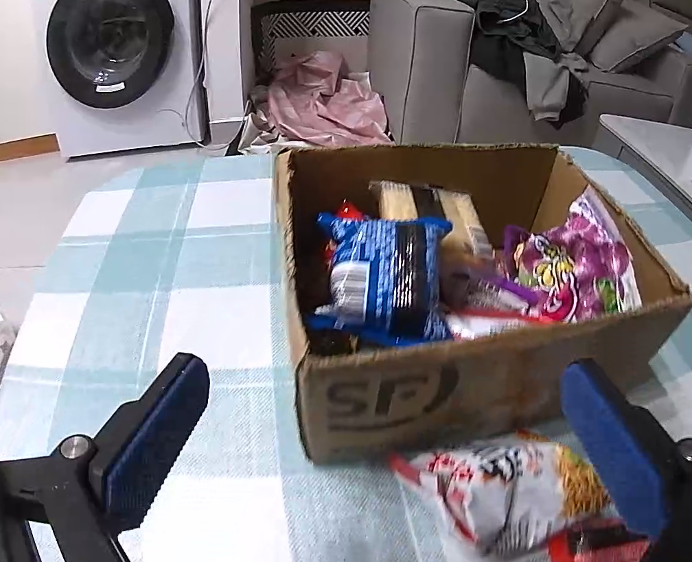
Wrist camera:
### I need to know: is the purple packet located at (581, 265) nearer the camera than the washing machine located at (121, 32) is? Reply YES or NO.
YES

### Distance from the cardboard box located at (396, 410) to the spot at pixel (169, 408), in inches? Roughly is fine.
4 inches

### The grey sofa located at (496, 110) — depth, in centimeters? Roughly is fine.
120 centimeters

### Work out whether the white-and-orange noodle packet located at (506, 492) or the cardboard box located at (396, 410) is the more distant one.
the cardboard box

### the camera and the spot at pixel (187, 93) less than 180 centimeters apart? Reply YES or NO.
YES

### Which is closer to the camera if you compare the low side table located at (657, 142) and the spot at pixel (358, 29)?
the low side table located at (657, 142)

